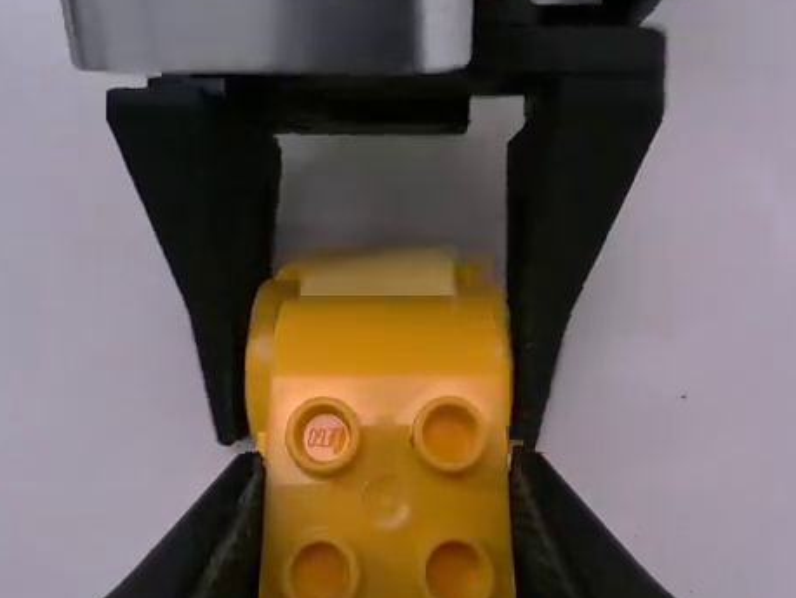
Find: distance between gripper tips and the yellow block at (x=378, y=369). About 1.7 cm.
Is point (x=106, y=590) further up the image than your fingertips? No.
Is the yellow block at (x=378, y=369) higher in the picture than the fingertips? Yes.
